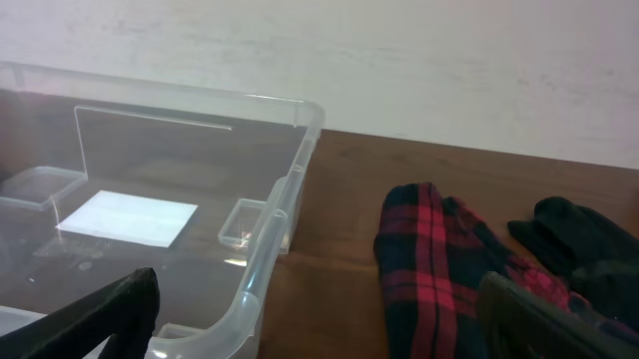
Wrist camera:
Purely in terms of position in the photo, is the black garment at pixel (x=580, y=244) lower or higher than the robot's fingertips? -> Higher.
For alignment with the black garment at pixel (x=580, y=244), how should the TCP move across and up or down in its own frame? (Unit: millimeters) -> 269 millimetres to the right, 127 millimetres down.
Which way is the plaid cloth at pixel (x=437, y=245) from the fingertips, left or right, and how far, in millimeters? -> 107 millimetres to the right.
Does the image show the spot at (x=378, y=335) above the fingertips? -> No.
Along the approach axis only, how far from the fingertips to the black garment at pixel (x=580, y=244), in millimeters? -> About 201 millimetres.
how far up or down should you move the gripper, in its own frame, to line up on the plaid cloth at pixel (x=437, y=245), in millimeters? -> 104 millimetres down.
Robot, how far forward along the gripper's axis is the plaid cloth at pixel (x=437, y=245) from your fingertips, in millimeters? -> About 167 millimetres.
